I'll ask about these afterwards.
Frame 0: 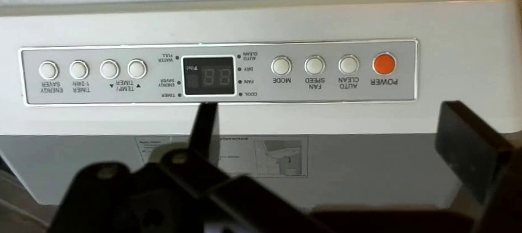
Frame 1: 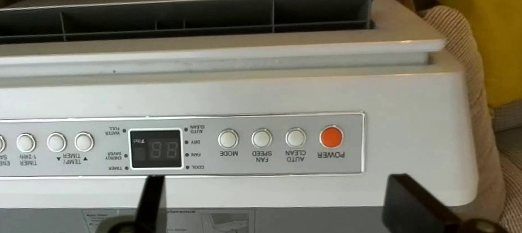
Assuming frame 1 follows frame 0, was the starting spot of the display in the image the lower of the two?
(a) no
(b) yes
(a)
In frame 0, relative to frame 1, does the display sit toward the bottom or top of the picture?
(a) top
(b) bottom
(a)
